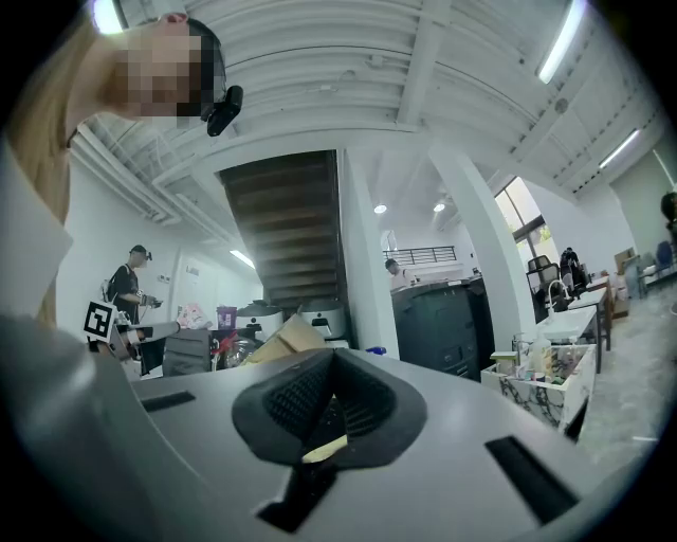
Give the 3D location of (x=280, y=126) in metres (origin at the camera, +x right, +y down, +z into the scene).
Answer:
(-0.495, -1.264, 1.088)

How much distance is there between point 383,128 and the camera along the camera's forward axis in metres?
1.117

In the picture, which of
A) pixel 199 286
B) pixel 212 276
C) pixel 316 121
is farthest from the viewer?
pixel 212 276

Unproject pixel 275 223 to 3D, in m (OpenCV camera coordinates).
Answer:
(-0.788, -0.591, 1.938)

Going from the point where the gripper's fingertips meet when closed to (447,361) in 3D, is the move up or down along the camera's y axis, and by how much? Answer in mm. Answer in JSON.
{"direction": "down", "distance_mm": 521}

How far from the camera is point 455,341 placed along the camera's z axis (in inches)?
33.70

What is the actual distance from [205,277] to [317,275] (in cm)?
231.9

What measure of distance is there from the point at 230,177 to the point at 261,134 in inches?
27.30

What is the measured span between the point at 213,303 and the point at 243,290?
3.673ft

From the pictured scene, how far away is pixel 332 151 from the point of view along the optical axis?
4.778 feet

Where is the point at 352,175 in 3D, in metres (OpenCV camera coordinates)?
(0.127, -0.768, 1.185)

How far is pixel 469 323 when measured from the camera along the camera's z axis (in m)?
0.917

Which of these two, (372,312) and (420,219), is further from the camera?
(420,219)

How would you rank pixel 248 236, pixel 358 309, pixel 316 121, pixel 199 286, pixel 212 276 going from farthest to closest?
pixel 212 276
pixel 199 286
pixel 248 236
pixel 358 309
pixel 316 121

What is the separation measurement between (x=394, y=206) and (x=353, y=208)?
567.4 cm

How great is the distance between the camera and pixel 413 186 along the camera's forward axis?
516.1cm

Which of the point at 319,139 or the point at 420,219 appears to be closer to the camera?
the point at 319,139

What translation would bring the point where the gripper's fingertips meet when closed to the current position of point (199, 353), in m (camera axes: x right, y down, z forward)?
(-0.820, 0.446, 0.616)

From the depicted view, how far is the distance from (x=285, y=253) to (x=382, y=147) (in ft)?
5.829

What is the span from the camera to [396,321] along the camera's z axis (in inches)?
42.46

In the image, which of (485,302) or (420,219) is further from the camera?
(420,219)

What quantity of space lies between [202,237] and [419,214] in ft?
25.212

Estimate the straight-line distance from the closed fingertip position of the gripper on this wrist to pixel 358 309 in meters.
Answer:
1.629

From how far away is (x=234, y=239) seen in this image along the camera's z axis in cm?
263.7

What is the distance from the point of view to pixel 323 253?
225.6 centimetres

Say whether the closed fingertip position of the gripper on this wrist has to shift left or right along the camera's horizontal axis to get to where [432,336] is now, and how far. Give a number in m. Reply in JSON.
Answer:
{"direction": "right", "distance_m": 0.600}

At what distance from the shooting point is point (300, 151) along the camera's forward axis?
1306 millimetres
